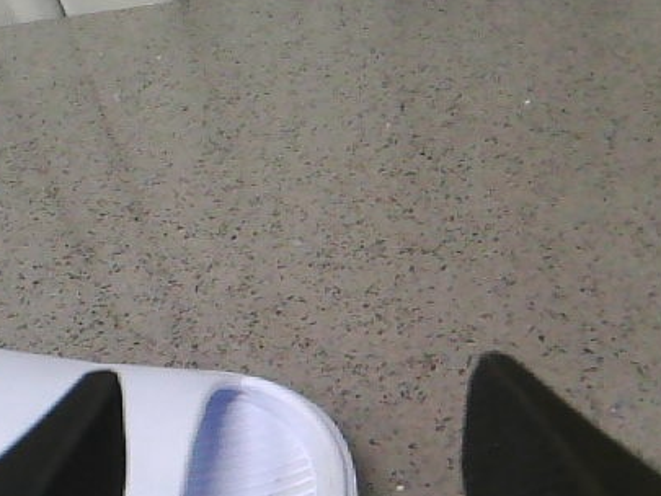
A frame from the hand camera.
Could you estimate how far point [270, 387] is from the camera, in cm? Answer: It's about 27.9 cm away.
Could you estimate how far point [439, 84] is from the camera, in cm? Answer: It's about 44.9 cm away.
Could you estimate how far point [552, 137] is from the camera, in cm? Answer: It's about 39.5 cm away.
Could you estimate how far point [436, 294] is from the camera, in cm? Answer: It's about 33.3 cm away.
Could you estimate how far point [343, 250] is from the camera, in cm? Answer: It's about 36.2 cm away.
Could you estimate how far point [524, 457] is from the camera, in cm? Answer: It's about 9.4 cm away.
